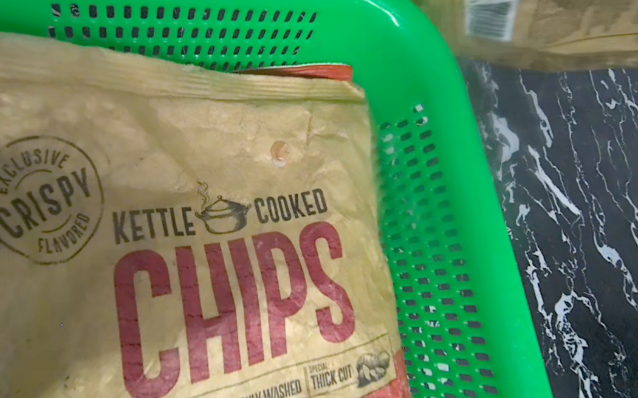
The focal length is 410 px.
**Tell me the distance from the camera to the point at (184,213). Reply in plain English.**
It's about 170 mm away.

**I'd like the distance from the camera to the point at (378,42). Reply in plain English.**
It's 233 mm away.

**Answer this for the image: the point at (319,6) closer to the camera than the point at (72,0)?**
No

**In this picture, how far from the camera is the point at (199,258)? Reply in plain English.**
Roughly 170 mm.

**I'd like to know the distance between the point at (199,258) and the point at (30,205). Reply in plain English.**
Around 68 mm.

**Camera-to-point at (30,205) range? Reply in plain English.**
Estimated at 129 mm.

**Measure how far the point at (72,0) and the point at (313,295) are from each other. Reply in plain English.**
About 159 mm apart.

**In this picture, how far from the camera is the point at (313,295)? Reply in plain English.**
Around 191 mm.

